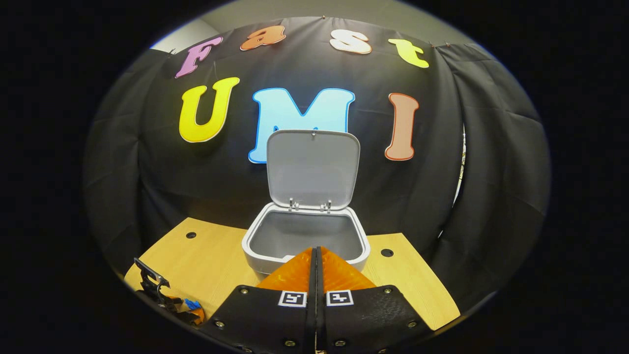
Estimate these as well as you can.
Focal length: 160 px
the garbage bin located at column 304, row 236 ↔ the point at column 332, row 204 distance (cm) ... 12.5
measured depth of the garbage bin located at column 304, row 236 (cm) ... 38.6
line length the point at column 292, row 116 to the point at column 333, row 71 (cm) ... 25.1
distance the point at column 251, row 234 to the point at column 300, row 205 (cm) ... 14.8
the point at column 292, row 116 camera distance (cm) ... 45.6
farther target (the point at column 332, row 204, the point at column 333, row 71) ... point at column 333, row 71
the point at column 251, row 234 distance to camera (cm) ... 23.8
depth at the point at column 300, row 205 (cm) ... 35.9
